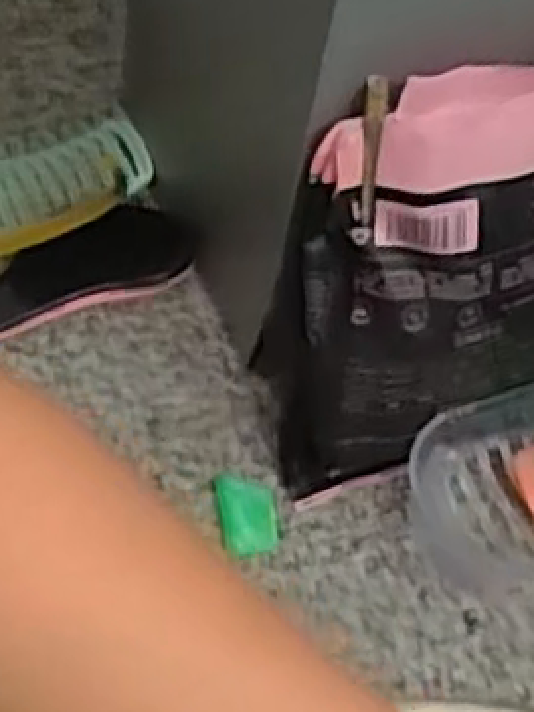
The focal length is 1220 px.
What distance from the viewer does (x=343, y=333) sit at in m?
0.657

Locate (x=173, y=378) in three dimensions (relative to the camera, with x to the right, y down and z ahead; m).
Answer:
(-0.058, 0.014, 0.747)

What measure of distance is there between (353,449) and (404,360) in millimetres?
74

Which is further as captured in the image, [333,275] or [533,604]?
[533,604]

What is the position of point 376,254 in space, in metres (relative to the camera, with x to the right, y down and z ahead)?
(0.056, -0.053, 0.630)

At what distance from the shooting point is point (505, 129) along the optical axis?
23.93 inches

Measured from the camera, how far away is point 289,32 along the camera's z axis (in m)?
0.861

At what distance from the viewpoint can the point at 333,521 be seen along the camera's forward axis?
71.3 centimetres

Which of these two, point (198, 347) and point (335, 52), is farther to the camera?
point (198, 347)

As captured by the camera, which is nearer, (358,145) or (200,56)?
(358,145)

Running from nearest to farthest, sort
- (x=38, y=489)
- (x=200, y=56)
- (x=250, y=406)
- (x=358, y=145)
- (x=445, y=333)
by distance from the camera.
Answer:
1. (x=38, y=489)
2. (x=358, y=145)
3. (x=445, y=333)
4. (x=250, y=406)
5. (x=200, y=56)

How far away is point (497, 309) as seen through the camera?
662 mm

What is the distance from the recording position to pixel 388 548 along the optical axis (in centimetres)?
71.0

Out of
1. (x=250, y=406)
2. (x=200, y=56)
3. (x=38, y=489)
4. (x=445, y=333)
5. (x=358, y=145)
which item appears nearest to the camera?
(x=38, y=489)

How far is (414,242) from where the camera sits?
627mm

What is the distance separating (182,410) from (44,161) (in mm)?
230

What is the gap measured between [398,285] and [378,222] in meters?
0.036

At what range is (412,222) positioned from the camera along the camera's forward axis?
2.039 feet

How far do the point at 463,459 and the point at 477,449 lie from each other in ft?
0.040

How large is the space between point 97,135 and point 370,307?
29.4 centimetres

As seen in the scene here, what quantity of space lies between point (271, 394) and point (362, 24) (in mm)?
266

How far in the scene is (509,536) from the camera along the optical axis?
732mm

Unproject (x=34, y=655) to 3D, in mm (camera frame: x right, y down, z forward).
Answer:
(-53, 68, 280)
